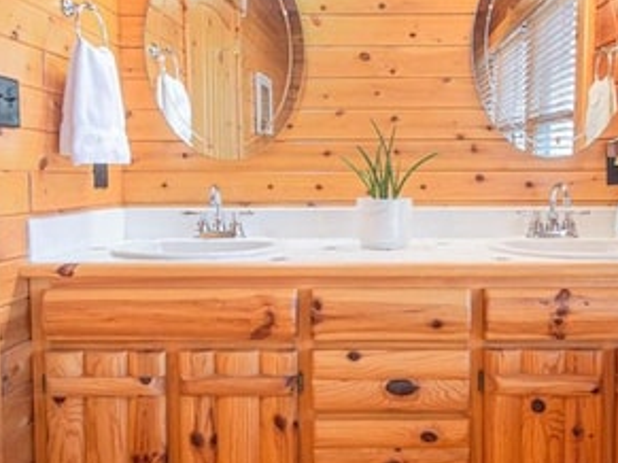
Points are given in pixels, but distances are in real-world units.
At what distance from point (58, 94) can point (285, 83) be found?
70 cm

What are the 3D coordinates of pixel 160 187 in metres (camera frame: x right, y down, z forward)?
(-0.49, -0.14, 2.45)

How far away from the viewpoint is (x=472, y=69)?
2344mm

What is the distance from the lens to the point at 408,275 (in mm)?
1762

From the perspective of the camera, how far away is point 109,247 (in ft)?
7.23

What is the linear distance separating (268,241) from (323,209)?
10.3 inches

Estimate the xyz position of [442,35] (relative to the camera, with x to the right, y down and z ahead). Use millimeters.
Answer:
(440, -638, 2351)

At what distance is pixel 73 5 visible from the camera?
6.90 feet

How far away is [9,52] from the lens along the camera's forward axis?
1.79 m

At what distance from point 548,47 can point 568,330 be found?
1033 mm

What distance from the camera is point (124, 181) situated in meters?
2.46

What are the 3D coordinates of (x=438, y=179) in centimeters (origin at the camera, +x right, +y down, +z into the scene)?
(43, -17, 237)

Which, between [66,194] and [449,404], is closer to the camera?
[449,404]

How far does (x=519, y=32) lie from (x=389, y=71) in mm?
434

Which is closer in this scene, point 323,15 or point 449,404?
point 449,404

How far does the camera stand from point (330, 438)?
1.78 metres

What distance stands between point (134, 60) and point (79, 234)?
0.64 m

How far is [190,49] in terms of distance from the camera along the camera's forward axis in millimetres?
2413

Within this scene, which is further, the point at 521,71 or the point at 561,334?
the point at 521,71

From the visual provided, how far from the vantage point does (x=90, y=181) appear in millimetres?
2237

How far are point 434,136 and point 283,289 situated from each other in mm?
883
